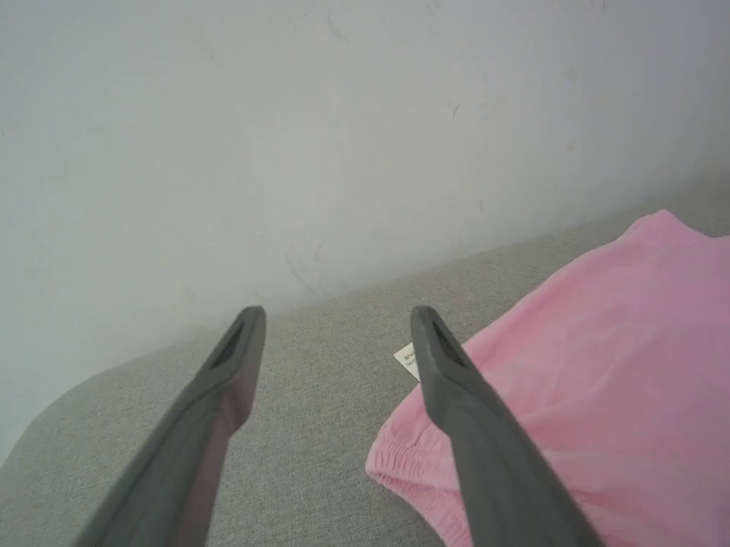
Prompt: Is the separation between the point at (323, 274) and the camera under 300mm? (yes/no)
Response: no

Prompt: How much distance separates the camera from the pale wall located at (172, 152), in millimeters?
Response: 337mm

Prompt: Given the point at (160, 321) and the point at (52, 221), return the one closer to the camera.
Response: the point at (52, 221)

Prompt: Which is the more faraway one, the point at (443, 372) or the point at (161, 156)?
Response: the point at (161, 156)

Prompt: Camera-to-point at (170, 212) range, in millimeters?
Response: 368mm

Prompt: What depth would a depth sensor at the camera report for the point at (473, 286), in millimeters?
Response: 338mm

